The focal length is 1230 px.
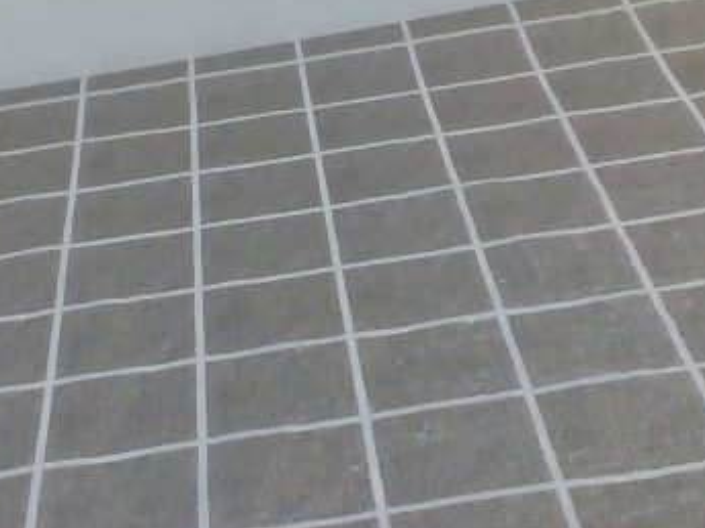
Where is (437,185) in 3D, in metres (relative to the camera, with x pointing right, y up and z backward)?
(0.034, 0.031, -0.497)

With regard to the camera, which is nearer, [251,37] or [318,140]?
[318,140]

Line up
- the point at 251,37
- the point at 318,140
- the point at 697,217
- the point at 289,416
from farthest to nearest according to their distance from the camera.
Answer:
the point at 251,37, the point at 318,140, the point at 697,217, the point at 289,416

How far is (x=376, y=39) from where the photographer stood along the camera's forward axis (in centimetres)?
61.2

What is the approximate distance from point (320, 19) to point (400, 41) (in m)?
0.042

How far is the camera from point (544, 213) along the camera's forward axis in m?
0.473

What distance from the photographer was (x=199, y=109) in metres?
0.571

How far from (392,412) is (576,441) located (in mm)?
58

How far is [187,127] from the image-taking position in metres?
0.557

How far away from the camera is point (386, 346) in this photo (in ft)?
1.360

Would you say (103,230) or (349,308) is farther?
(103,230)

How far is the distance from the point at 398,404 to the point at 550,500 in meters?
0.062

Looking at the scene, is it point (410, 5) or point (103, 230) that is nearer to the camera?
point (103, 230)

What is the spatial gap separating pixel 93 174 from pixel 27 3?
0.107m

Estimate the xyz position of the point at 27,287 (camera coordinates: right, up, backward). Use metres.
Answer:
(-0.122, -0.009, -0.464)

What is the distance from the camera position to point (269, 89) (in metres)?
0.580

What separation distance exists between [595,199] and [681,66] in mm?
115

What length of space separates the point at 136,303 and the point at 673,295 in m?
0.189

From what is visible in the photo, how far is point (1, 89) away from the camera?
1.989 feet

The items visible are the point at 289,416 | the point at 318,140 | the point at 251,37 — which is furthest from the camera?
the point at 251,37

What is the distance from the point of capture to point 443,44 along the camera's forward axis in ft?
1.970

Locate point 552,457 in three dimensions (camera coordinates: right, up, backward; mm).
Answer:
(59, -57, -364)

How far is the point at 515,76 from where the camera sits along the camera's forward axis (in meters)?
0.566
